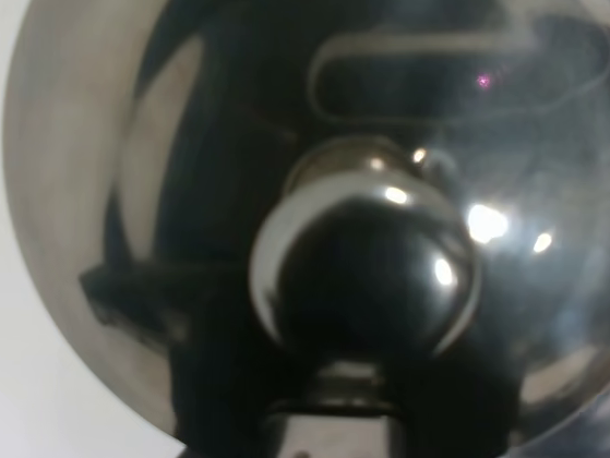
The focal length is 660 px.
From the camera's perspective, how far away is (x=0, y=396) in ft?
1.270

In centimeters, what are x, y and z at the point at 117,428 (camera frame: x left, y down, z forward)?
(10.0, 10.6, 35.8)

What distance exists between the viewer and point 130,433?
1.167 ft

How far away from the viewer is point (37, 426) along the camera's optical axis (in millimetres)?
381

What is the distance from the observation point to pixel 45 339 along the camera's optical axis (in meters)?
0.364

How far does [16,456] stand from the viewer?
392mm

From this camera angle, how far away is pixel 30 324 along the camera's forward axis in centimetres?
36.6

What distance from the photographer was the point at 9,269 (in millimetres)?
362

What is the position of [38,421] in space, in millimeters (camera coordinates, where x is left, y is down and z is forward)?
(151, 109, 380)

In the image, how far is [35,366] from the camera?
37.2 cm

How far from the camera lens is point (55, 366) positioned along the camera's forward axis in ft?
1.202
